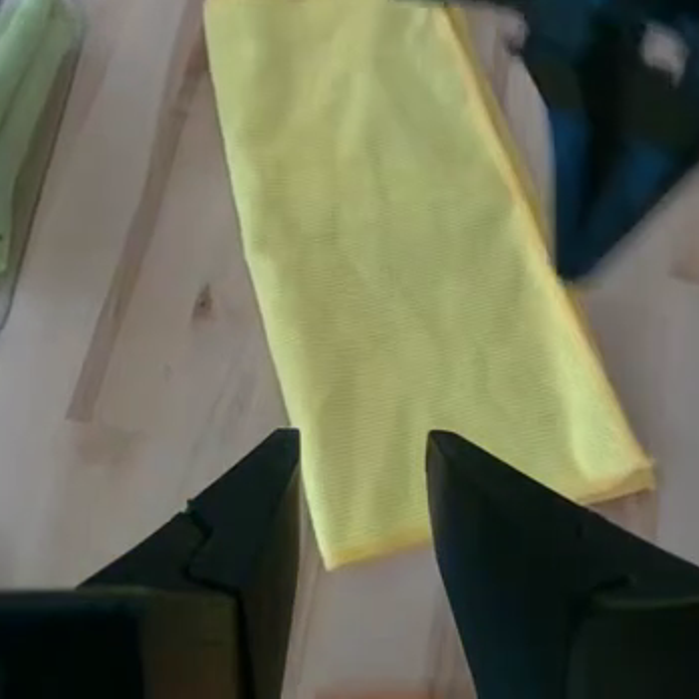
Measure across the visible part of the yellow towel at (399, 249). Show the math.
True span ~ 14.2 cm
Endpoints: (254, 286), (534, 215)
Span in pixels = sqrt((534 - 254)**2 + (286 - 215)**2) = 289 px
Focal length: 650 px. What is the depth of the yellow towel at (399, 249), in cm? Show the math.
Distance = focal length * true span / span in pixels = 650 * 14.2 / 289 = 31.9 cm
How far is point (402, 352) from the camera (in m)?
0.30
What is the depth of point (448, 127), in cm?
34.0
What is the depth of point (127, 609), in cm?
3.4
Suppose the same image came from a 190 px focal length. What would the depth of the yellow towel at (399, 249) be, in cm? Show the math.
Distance = focal length * true span / span in pixels = 190 * 14.2 / 289 = 9.3 cm
